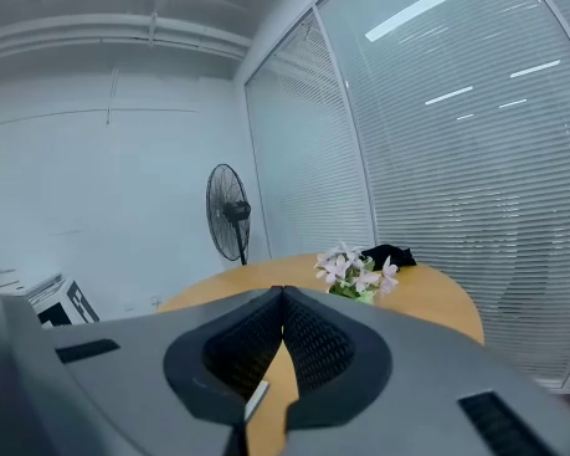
(1) What distance is the point at (253, 178) from the camera at?
a. 1038 mm
b. 1801 mm
c. 599 mm
Solution: b
(2) Out of the point at (426, 316) and the point at (415, 114), which one is the farther away?
a. the point at (426, 316)
b. the point at (415, 114)
Solution: b
(3) What's the spatial distance between the point at (253, 178) and the point at (426, 316)?
a. 2417 mm
b. 1219 mm
c. 3403 mm
d. 1716 mm
Solution: d
(4) Which is farther from the spot the photo was taken from, the point at (117, 112) or the point at (395, 66)?
a. the point at (395, 66)
b. the point at (117, 112)
Solution: b
(5) Does the point at (163, 292) appear closer to the camera than the point at (415, 154) in this picture?
a. Yes
b. No
Solution: b
(6) How far from the point at (163, 292) is the point at (117, 112)?
a. 1721 mm
b. 8292 mm
c. 18201 mm
d. 3777 mm
Solution: a
